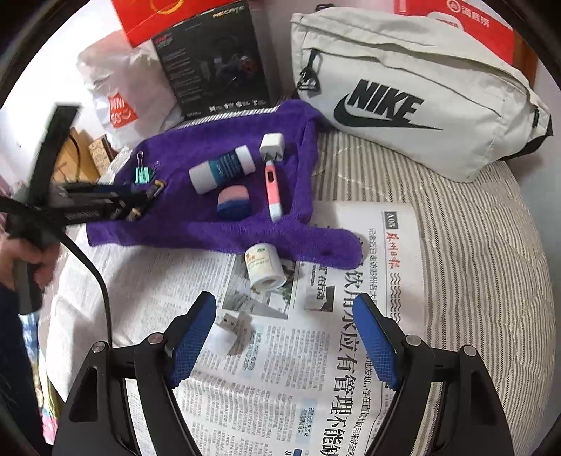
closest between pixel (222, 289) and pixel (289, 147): pixel (222, 289)
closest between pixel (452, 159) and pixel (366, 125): pixel (452, 159)
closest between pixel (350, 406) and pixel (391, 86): pixel (350, 406)
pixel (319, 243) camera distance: 168 millimeters
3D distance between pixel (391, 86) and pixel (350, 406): 313 millimeters
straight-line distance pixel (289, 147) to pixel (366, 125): 109 millimeters
